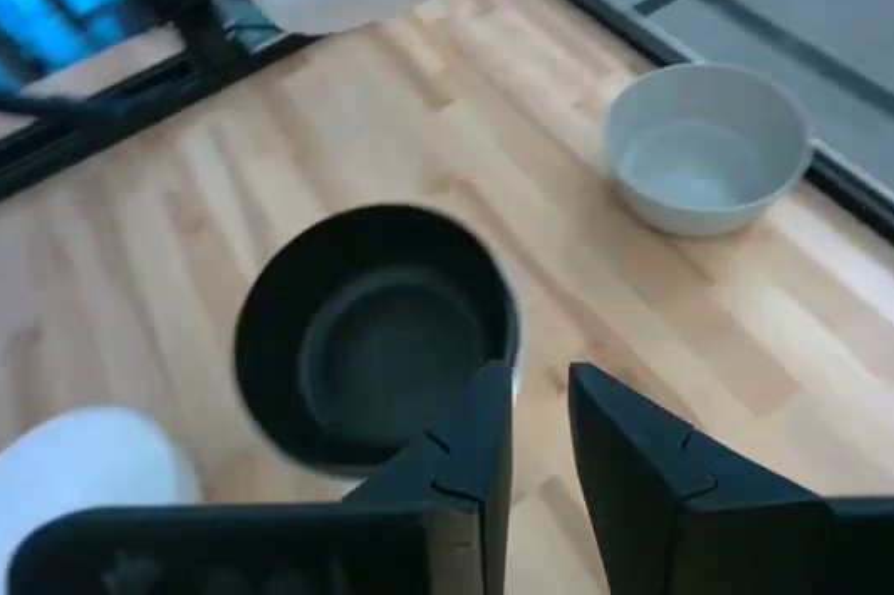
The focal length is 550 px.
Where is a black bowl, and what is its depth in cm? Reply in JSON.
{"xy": [378, 315], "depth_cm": 37.0}
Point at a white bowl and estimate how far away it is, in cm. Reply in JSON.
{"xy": [706, 131], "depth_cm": 49.3}
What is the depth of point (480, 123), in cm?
54.7
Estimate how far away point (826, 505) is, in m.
0.039
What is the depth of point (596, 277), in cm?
44.4
